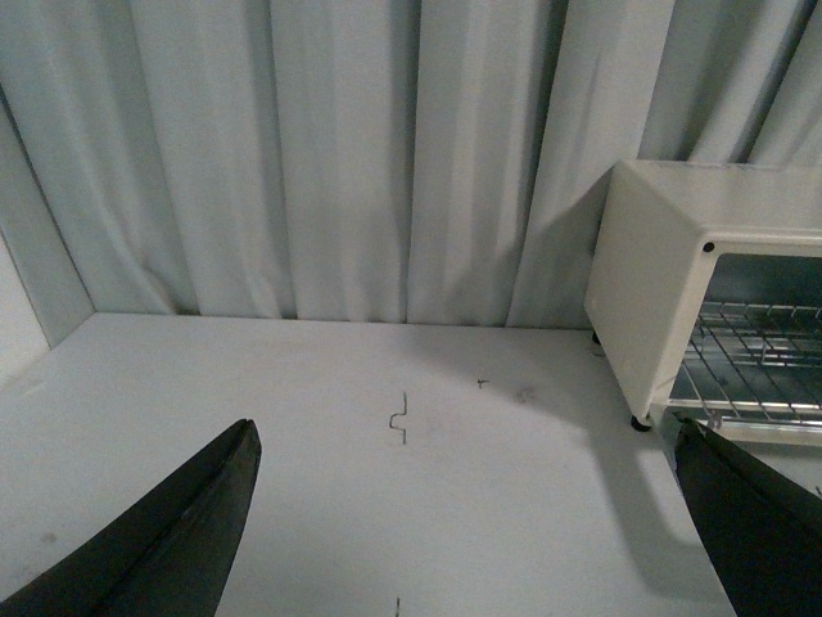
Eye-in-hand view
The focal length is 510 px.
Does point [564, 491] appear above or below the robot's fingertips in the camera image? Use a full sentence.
In the camera image, point [564, 491] is below the robot's fingertips.

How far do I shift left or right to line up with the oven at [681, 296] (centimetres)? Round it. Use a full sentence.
To line the gripper up with the oven at [681, 296], it needs to move 18 centimetres to the right.

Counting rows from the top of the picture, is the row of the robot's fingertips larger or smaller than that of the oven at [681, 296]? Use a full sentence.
The row number is larger for the robot's fingertips.

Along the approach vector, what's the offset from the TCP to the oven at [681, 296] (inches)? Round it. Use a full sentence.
Measured along the approach axis, the fingertips are short of the oven at [681, 296] by 10 inches.

